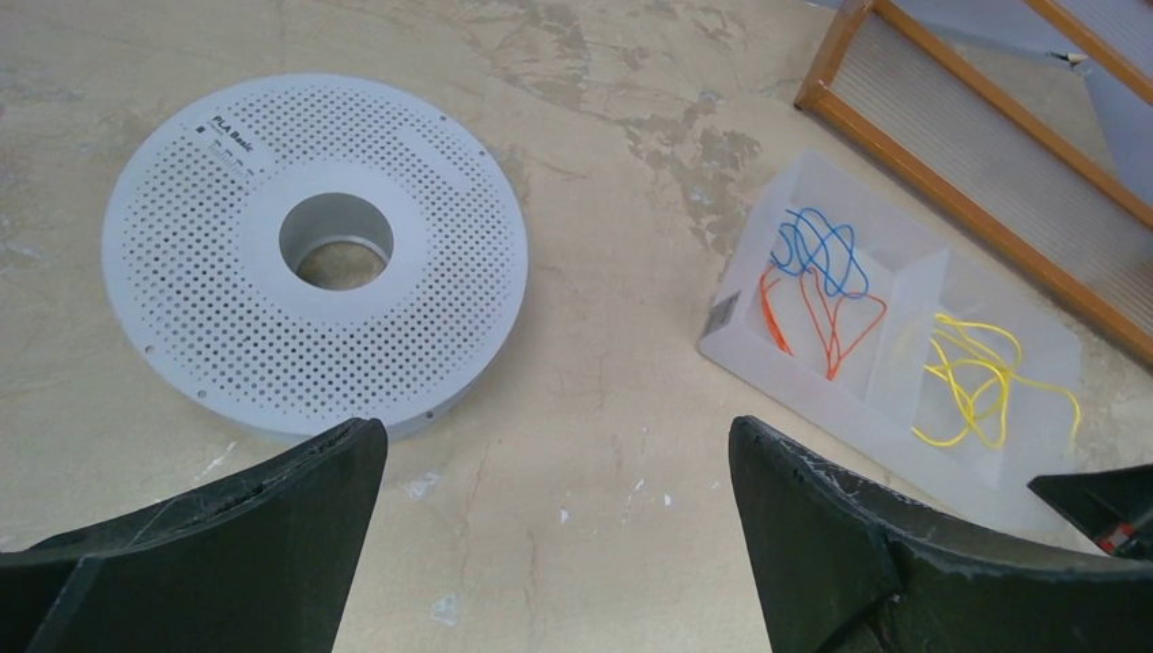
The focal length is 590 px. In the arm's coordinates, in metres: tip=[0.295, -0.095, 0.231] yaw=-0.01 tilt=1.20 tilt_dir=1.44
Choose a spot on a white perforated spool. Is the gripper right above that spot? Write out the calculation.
White perforated spool: pixel (298, 357)
Spot straight below the gripper: (453, 496)
Error right in the image ≈ -0.085 m
Error up in the image ≈ 0.055 m
Image right, in the arm's axes = (cos(yaw), sin(yaw)) = (cos(-0.01), sin(-0.01)) = (1.000, -0.010)
Image up, in the arm's axes = (-sin(yaw), cos(yaw)) = (0.010, 1.000)
Move = error right × image right + error up × image up = -0.085 × (1.000, -0.010) + 0.055 × (0.010, 1.000) = (-0.084, 0.056) m
New position = tip + move = (0.295, -0.095) + (-0.084, 0.056) = (0.211, -0.039) m
Distance to move = √((-0.084)² + 0.056²) = 0.101 m
Lined up (within 0.02 m)? 0.101 ≥ 0.02, so no
